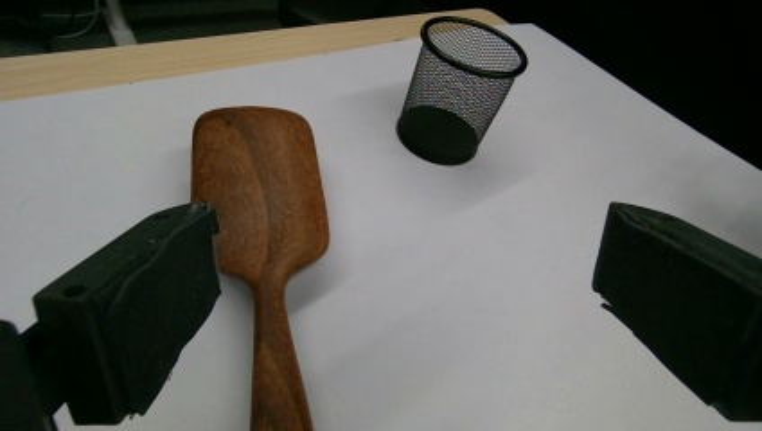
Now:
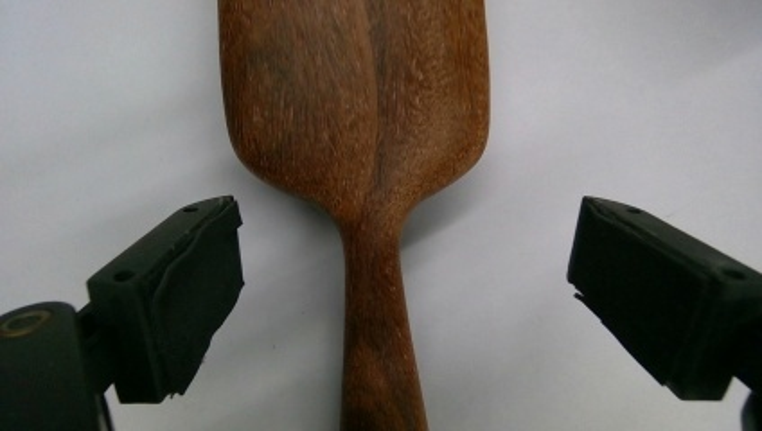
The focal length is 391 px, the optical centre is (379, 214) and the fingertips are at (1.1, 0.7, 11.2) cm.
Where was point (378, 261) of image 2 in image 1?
[271, 299]
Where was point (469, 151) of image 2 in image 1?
[319, 245]
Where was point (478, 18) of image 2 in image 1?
[317, 189]
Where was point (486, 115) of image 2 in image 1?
[325, 230]
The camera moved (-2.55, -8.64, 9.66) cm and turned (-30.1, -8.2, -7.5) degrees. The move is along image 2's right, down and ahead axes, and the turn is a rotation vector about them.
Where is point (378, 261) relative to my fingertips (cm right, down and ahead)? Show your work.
Match in image 1: (271, 299)
Lens distortion: small
Corrected for the turn = (271, 299) rotated by (30.1, 8.2, 7.5) degrees = (331, 77)
Disparity in y = 77 - 261 = -184 px
Pixels from centre = 77 - 214 = -137 px
Depth = (focal length * move down - pixels from centre * move ahead) / disparity = (391 * (-8.64) - (-137) * 9.66) / (-184) = (-3378.24 - (-1323.42)) / (-184) = -2054.82 / (-184) = 11.2 cm
Right of the camera = (x - centre x) * depth / focal length = (378 - 379) * 11.2 / 391 = 0.0 cm
Down from the camera = (y - centre y) * depth / focal length = (261 - 214) * 11.2 / 391 = 1.3 cm
From the fingertips = (right, down, depth) - fingertips = (0.0, 1.3, 11.2) - (1.1, 0.7, 11.2) = (-1.1, 0.6, 0.0) cm
Is that point where the fingertips would close? yes
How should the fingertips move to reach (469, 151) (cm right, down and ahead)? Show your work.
Match in image 1: (319, 245)
Lens distortion: small
Corrected for the turn = (319, 245) rotated by (30.1, 8.2, 7.5) degrees = (384, 23)
Disparity in y = 23 - 151 = -128 px
Pixels from centre = 23 - 214 = -191 px
Depth = (focal length * move down - pixels from centre * move ahead) / disparity = (391 * (-8.64) - (-191) * 9.66) / (-128) = (-3378.24 - (-1845.06)) / (-128) = -1533.18 / (-128) = 12.0 cm
Right of the camera = (x - centre x) * depth / focal length = (469 - 379) * 12.0 / 391 = 2.8 cm
Down from the camera = (y - centre y) * depth / focal length = (151 - 214) * 12.0 / 391 = -1.9 cm
From the fingertips = (right, down, depth) - fingertips = (2.8, -1.9, 12.0) - (1.1, 0.7, 11.2) = (1.7, -2.6, 0.8) cm
Is that point where the fingertips would close? no
